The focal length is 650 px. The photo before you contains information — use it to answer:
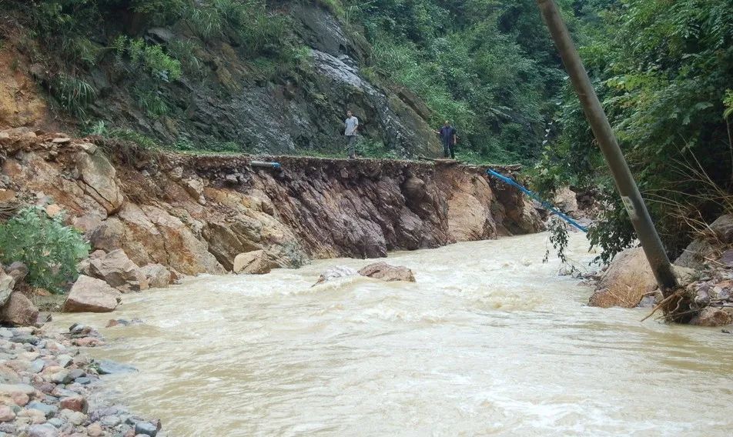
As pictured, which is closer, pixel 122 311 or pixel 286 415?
pixel 286 415

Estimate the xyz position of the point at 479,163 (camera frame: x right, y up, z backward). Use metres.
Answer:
(4.84, 2.36, -27.92)

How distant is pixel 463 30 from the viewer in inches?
1606

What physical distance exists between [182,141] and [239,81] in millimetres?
4534

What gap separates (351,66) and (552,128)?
1561 centimetres

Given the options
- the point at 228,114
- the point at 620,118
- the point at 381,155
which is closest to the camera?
the point at 620,118

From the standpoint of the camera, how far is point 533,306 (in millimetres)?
8625

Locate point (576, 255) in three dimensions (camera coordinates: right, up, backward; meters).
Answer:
(5.17, -0.90, -16.05)

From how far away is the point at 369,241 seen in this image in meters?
17.6

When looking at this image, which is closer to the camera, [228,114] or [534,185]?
[534,185]

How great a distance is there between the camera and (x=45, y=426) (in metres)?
3.43

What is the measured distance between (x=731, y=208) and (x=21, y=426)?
27.5ft

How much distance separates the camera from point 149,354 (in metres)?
5.65

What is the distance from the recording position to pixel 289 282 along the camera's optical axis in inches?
409

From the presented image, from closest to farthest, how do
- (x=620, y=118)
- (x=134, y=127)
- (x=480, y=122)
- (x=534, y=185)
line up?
1. (x=620, y=118)
2. (x=534, y=185)
3. (x=134, y=127)
4. (x=480, y=122)

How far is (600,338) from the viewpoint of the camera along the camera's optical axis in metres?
6.24

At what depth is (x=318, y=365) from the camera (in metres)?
5.24

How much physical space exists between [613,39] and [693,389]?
345 inches

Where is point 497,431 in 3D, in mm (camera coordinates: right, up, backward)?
(730, -1196, -3641)

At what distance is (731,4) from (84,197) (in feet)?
32.3

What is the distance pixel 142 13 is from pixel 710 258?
14221 millimetres

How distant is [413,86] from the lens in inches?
1214

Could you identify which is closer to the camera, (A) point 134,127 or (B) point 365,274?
(B) point 365,274
